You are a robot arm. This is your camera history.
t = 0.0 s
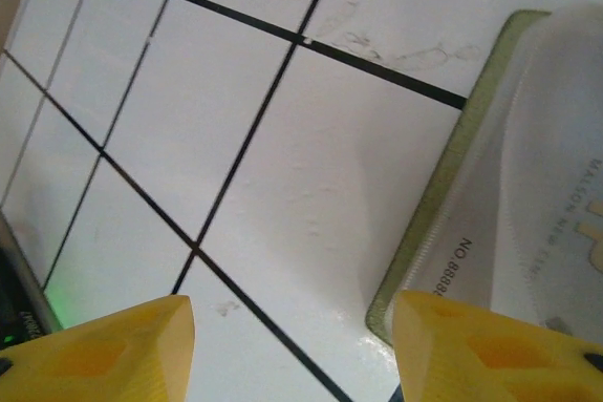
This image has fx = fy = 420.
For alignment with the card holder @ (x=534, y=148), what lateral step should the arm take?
6.2 centimeters right, roughly.
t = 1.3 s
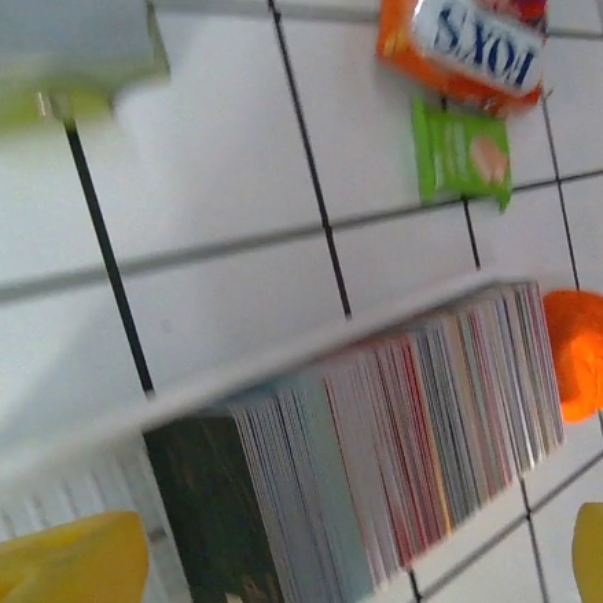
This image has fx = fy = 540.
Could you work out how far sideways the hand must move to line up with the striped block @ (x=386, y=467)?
1.3 centimeters right.
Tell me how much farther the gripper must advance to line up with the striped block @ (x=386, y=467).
8.9 centimeters or so.
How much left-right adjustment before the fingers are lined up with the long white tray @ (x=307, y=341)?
For the long white tray @ (x=307, y=341): 2.0 centimeters left.
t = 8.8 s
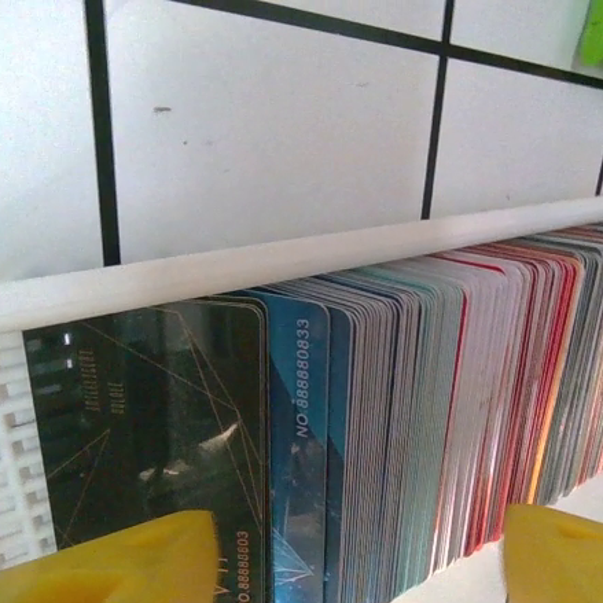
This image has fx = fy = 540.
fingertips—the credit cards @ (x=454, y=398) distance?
Something like 4.6 centimeters.
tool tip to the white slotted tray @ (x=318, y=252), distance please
Distance is 7.9 centimeters.
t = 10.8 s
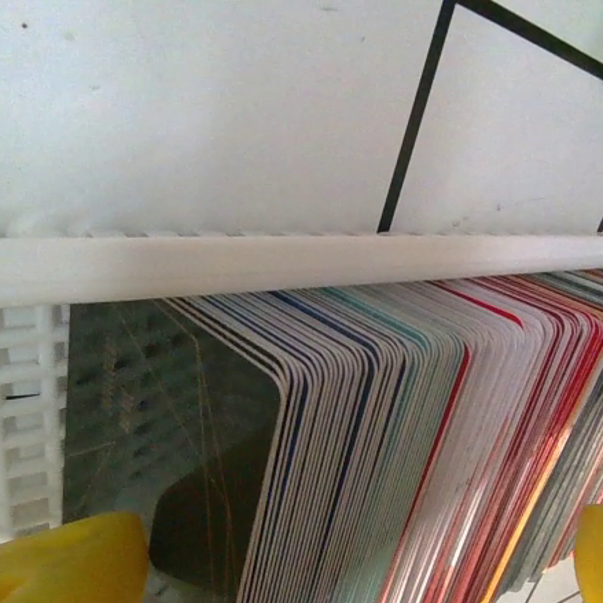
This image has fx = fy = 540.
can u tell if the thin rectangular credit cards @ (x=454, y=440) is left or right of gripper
Right, judging by the image.
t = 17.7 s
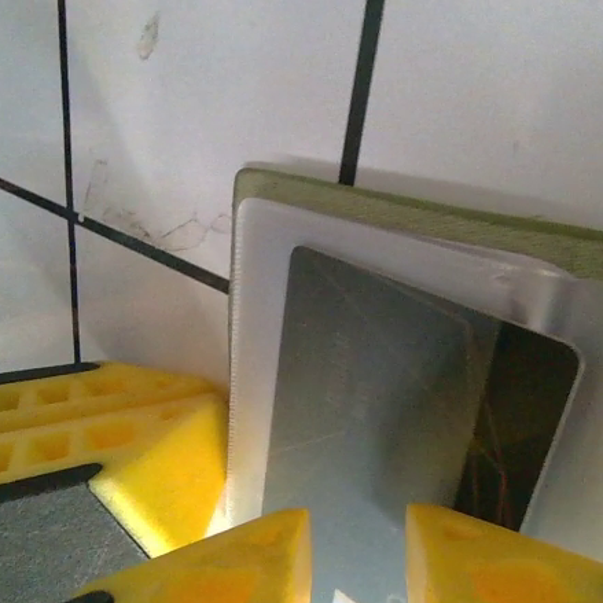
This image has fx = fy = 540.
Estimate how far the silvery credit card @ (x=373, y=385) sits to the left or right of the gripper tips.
Roughly 0.3 centimeters right for the silvery credit card @ (x=373, y=385).
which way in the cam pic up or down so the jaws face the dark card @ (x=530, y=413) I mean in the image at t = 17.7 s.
Nudge it up.
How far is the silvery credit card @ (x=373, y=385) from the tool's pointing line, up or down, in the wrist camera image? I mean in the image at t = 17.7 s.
Just 2.0 centimeters up.
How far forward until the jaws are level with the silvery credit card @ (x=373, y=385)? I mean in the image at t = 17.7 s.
1.7 centimeters or so.
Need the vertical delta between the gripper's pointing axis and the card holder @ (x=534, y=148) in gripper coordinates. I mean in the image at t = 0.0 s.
The card holder @ (x=534, y=148) is 2.9 centimeters up.
